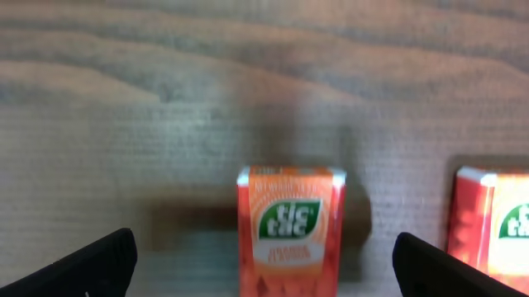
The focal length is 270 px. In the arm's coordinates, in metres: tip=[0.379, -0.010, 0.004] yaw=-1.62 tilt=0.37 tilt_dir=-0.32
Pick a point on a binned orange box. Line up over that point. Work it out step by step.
Binned orange box: pixel (291, 196)
Where the gripper would land: (259, 248)
Error right in the picture: about 0.010 m
Error up in the picture: about 0.021 m
Picture right, in the arm's axes = (cos(yaw), sin(yaw)) = (cos(-1.62), sin(-1.62)) = (-0.049, -0.999)
Picture up, in the arm's axes = (-sin(yaw), cos(yaw)) = (0.999, -0.049)
Move = error right * picture right + error up * picture up = 0.010 * (-0.049, -0.999) + 0.021 * (0.999, -0.049) = (0.020, -0.011) m
Goal = tip + move = (0.379, -0.010) + (0.020, -0.011) = (0.399, -0.021) m
Distance to move = sqrt(0.020^2 + (-0.011)^2) = 0.023 m
Lined up before moving (within 0.02 m)? 0.023 >= 0.02, so no
